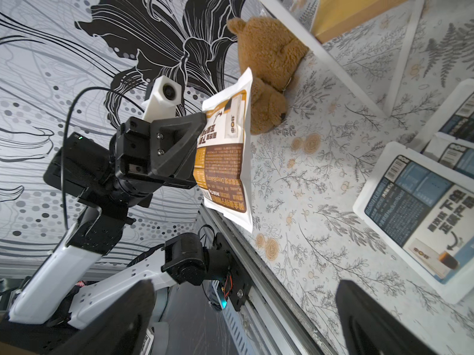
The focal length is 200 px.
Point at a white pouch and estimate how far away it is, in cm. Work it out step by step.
Pixel: (452, 224)
Endpoints: (416, 271), (467, 176)
Span in the image = √((467 - 416)² + (271 - 176)²) = 108 px
Actual span ≈ 9.7 cm
Depth = focal length · actual span / span in the image = 200 · 9.7 / 108 = 18.0 cm
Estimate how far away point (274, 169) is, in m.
0.447
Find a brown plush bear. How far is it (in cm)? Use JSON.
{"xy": [272, 51], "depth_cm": 43.2}
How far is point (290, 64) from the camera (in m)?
0.445
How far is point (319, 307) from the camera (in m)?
0.279
